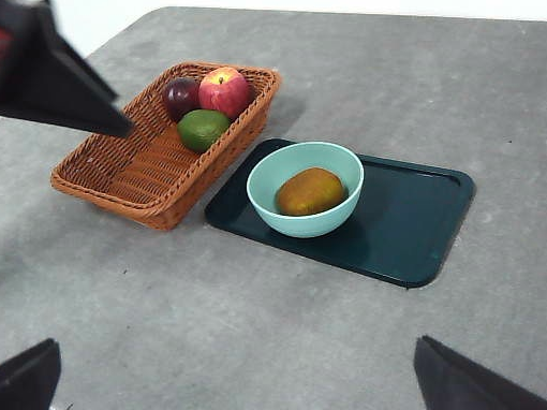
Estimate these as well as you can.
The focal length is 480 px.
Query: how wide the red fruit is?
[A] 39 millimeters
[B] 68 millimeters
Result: [B]
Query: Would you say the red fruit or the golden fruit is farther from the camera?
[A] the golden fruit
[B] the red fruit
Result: [B]
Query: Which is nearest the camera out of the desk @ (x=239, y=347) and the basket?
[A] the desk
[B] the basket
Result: [A]
